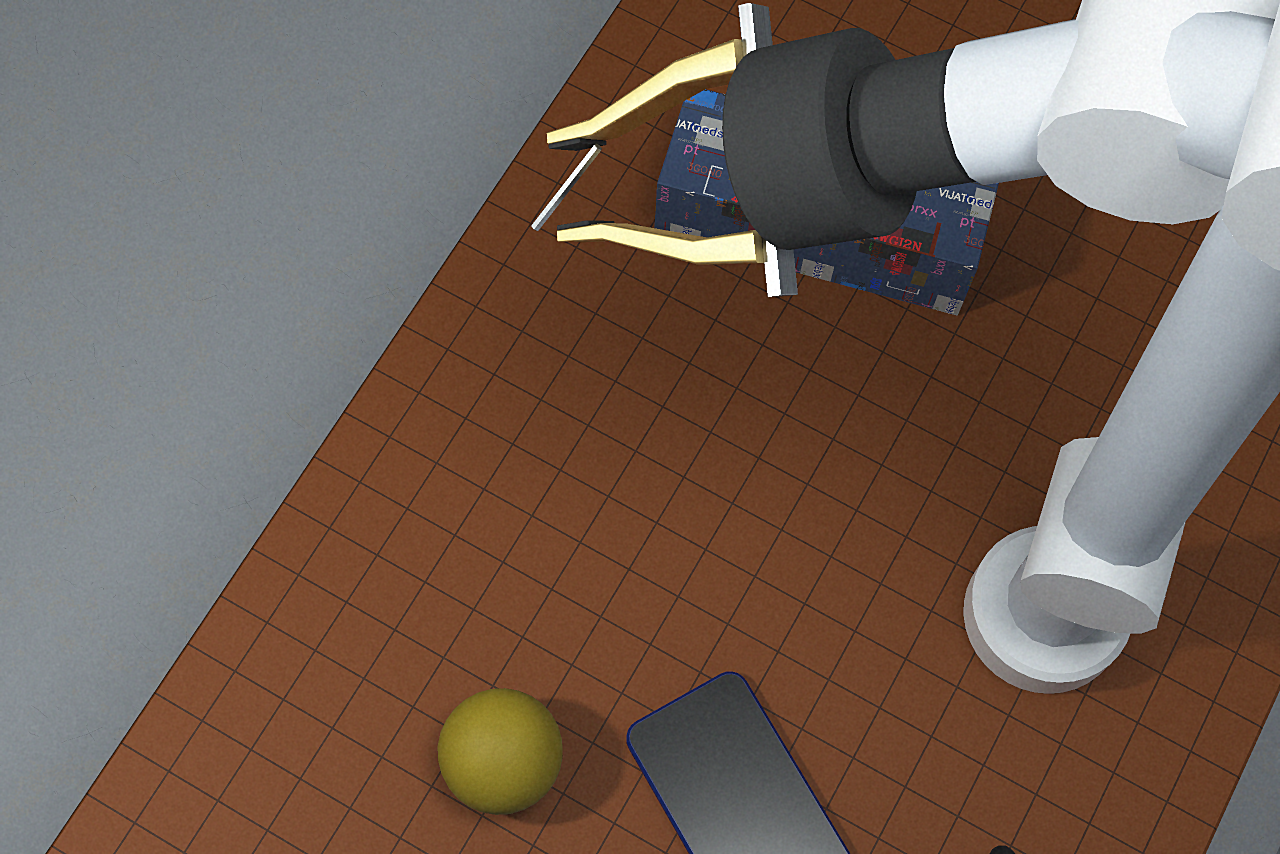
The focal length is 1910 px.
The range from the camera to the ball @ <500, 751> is 0.99 m.
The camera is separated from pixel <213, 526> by 1.73 m.
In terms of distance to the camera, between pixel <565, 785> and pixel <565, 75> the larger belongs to pixel <565, 75>.
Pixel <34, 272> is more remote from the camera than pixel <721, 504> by 0.71 m.
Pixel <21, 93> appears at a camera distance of 1.89 m.
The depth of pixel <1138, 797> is 1.05 m.
